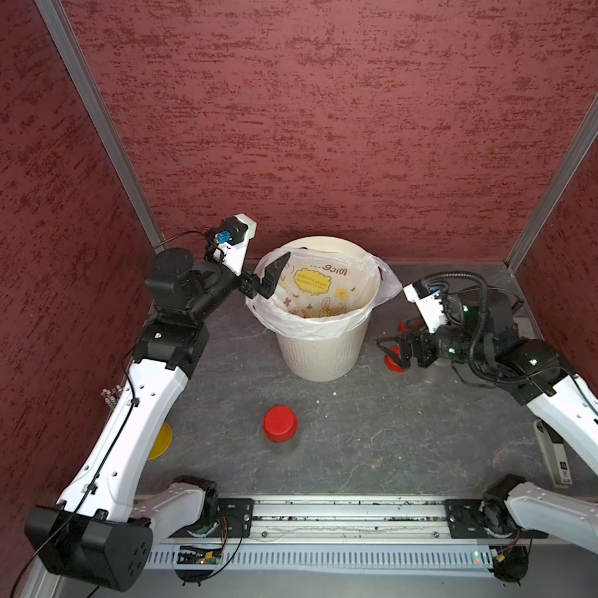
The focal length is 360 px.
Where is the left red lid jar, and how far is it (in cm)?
(281, 423), 75.8 cm
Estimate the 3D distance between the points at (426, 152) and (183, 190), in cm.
69.6
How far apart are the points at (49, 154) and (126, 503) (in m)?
0.704
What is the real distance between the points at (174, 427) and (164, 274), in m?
0.553
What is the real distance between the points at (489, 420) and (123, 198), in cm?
114.7
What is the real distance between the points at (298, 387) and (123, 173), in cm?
75.0
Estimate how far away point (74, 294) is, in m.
0.801
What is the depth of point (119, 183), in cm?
99.6
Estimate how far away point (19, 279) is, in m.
0.663
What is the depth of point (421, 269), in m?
1.235
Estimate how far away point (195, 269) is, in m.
0.501
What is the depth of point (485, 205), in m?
1.094
